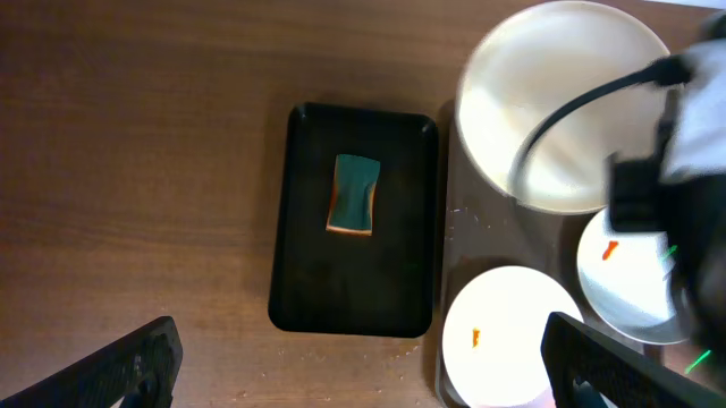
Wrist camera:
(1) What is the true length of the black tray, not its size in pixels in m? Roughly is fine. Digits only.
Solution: 0.28
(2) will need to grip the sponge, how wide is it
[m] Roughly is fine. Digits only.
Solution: 0.05
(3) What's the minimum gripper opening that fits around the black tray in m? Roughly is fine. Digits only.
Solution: 0.20
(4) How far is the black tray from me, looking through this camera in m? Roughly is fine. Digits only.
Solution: 0.45
